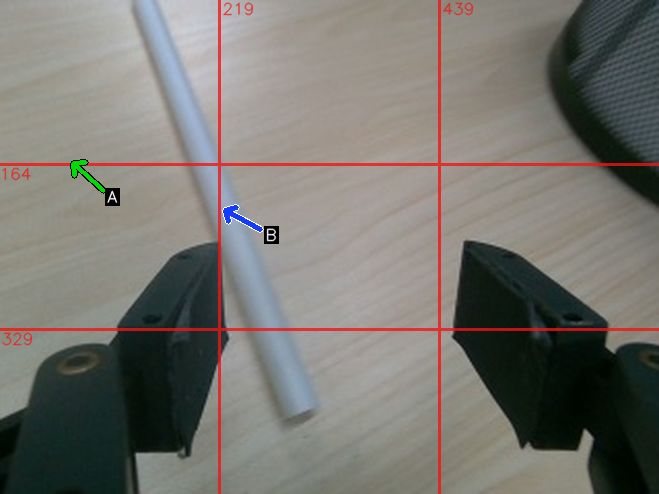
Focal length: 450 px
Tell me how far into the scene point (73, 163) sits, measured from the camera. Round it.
18 cm, roughly.

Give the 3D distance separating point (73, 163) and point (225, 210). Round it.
About 7 cm, straight-line.

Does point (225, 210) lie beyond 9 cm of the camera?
Yes

